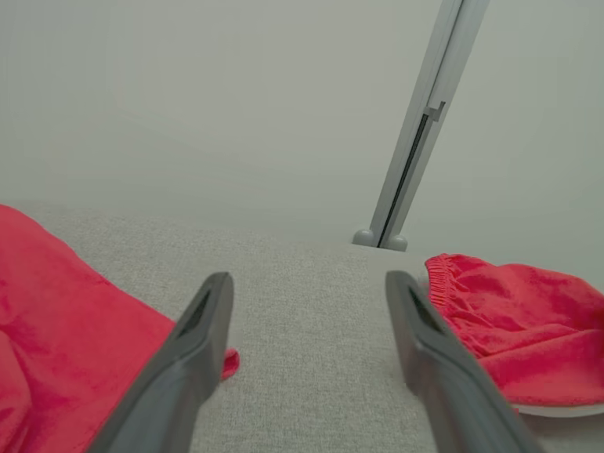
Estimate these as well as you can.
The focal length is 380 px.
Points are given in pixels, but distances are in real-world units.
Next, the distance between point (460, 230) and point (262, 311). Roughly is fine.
~24 inches
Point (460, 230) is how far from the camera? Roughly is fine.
Somewhere near 30 inches.
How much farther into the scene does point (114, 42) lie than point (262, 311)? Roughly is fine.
That's about 13 inches.
